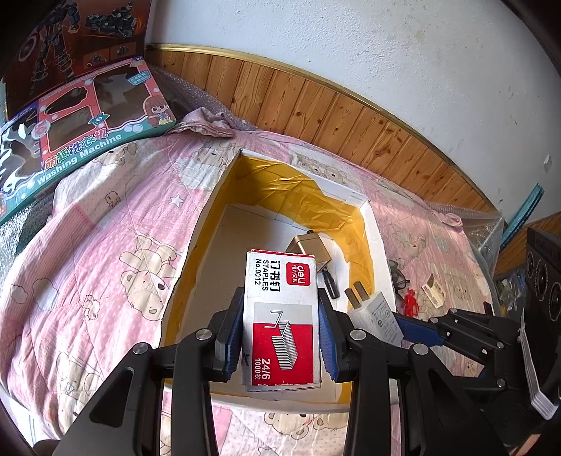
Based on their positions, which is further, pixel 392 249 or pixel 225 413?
pixel 392 249

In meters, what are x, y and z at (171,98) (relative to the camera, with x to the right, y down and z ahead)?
(-0.318, -0.408, 0.471)

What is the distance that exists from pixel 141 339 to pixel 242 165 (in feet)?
0.929

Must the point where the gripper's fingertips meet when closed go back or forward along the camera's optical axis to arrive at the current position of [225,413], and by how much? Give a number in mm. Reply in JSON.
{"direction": "forward", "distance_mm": 54}

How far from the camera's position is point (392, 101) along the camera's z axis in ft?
1.588

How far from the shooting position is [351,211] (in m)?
0.359

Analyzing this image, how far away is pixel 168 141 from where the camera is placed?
1.328 ft

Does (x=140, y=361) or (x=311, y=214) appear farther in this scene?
(x=311, y=214)

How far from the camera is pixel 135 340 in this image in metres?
0.197

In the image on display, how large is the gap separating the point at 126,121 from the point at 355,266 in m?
0.531

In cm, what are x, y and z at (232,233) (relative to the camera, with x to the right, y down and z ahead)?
(-7.8, -0.8, 34.8)

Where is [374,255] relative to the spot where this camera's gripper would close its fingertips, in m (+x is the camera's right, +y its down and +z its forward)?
(0.130, -0.010, 0.147)

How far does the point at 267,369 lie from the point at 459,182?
37.61 inches

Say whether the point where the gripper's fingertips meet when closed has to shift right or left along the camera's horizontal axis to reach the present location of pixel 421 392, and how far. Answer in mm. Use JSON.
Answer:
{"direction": "right", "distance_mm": 45}

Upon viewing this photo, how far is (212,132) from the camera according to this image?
470 mm

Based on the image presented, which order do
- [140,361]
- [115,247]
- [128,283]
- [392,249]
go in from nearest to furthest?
[140,361] → [128,283] → [115,247] → [392,249]

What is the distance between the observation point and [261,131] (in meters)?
0.597

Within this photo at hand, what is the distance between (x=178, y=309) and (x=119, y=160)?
306 mm

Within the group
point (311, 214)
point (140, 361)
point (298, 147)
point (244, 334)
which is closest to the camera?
point (140, 361)

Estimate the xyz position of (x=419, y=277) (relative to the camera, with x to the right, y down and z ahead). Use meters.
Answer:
(0.348, 0.098, 0.454)

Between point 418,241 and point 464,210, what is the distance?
0.476m

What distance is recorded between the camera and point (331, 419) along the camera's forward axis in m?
0.209

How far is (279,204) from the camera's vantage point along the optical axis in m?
0.369

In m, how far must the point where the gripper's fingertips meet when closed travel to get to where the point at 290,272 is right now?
0.027

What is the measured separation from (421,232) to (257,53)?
28.88 inches

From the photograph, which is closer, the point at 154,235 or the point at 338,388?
the point at 338,388

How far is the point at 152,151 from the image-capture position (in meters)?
0.371
